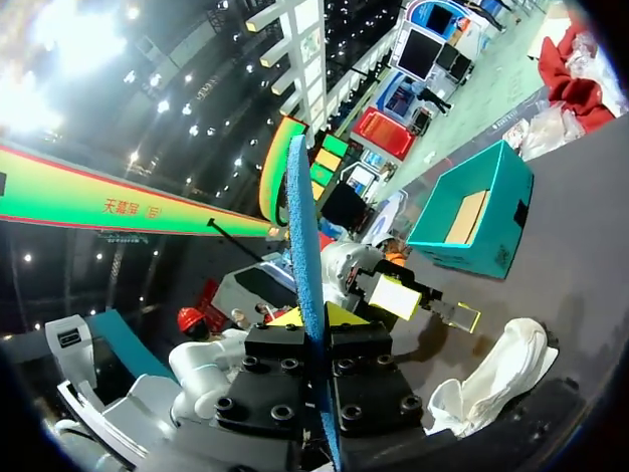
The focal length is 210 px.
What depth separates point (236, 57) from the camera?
414.7 cm

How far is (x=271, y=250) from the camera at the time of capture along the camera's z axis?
9.111 metres

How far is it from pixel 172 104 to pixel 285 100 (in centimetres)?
436.0

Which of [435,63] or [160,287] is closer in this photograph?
[435,63]

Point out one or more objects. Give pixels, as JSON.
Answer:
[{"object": "shoe", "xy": [494, 382]}]

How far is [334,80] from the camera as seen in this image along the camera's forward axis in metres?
7.326

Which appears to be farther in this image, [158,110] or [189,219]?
[189,219]

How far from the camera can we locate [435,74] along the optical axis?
4229 millimetres

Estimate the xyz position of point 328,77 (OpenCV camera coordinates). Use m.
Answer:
(0.551, -6.500, 7.018)

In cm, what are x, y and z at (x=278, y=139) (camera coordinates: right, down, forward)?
(-135.7, -365.0, 739.2)

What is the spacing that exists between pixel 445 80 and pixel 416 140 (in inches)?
106.53

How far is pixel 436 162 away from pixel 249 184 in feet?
23.406

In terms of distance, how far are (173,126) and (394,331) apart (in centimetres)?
642.6

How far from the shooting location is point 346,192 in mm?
6879

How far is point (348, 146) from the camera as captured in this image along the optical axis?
26.294 ft

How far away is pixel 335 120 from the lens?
837.4 cm

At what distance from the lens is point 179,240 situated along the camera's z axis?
6600mm

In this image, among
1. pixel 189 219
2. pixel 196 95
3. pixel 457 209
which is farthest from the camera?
pixel 189 219
